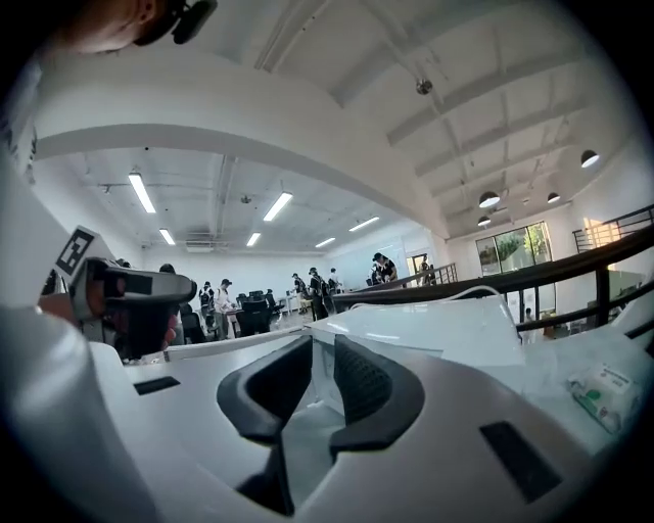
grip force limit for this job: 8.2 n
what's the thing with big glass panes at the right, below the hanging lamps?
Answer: a window
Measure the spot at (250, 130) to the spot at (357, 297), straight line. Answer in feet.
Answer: about 4.8 ft
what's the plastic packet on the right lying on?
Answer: a white surface
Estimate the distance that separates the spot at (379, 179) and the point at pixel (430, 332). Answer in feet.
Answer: about 7.3 ft
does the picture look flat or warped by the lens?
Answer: warped, like a fisheye, with dark corners
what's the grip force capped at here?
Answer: the grip force is capped at 8.2 n.
